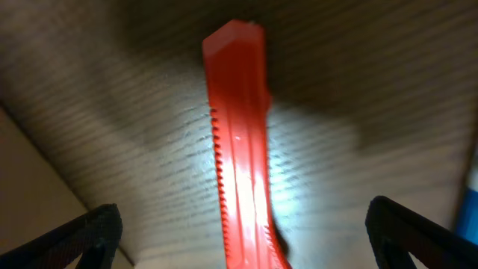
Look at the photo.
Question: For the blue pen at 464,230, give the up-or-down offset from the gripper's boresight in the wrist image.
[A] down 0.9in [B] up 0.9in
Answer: [A]

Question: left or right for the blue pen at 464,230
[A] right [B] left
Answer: [A]

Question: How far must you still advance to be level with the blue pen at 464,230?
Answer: 0.8in

